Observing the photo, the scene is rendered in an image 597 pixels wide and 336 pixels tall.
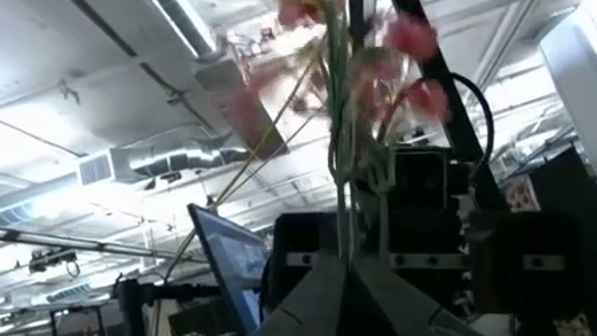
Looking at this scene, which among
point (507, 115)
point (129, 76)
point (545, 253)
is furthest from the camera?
point (507, 115)

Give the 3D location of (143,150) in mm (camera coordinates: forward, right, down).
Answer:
(3984, -1403, -153)

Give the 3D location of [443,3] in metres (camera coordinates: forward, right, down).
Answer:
(3.436, 1.137, -1.283)

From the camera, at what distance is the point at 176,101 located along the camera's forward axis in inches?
144.98

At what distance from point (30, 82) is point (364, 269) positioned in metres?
3.492

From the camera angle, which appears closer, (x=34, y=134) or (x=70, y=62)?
(x=70, y=62)

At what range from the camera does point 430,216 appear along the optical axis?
28.7 centimetres

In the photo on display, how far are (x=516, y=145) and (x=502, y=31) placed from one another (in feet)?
4.672

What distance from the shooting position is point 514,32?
3888 millimetres

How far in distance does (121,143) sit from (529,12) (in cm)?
371.3

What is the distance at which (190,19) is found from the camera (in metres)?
2.704

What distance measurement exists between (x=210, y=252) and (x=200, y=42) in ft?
7.111

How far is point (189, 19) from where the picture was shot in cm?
270.4

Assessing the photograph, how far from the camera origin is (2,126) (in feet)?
10.782

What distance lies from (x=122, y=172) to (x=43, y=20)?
156.3 cm

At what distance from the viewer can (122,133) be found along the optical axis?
12.507 feet

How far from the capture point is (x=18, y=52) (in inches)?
108.87

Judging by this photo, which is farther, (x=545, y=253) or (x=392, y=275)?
(x=545, y=253)

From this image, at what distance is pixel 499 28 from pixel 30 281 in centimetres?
559.4

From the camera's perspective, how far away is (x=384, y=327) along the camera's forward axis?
0.232ft

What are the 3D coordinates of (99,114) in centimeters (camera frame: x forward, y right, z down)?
(350.9, -158.2, -42.2)

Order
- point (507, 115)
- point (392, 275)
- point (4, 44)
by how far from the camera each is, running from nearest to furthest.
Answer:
point (392, 275)
point (4, 44)
point (507, 115)

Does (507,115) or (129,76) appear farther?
(507,115)
